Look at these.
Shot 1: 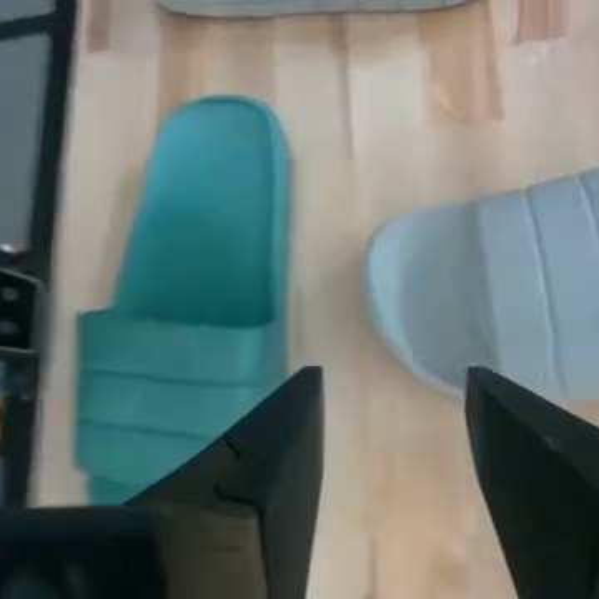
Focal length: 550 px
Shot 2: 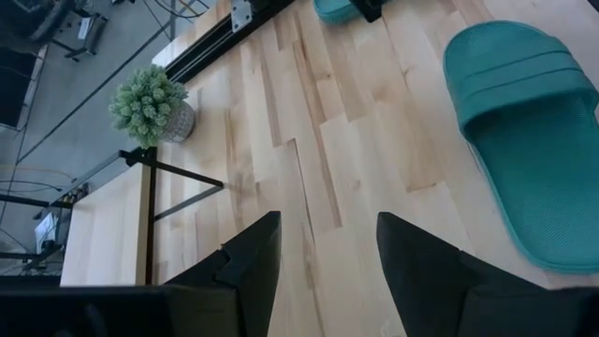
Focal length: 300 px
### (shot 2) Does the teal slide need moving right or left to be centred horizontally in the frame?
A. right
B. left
B. left

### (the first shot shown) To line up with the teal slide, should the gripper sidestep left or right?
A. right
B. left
B. left

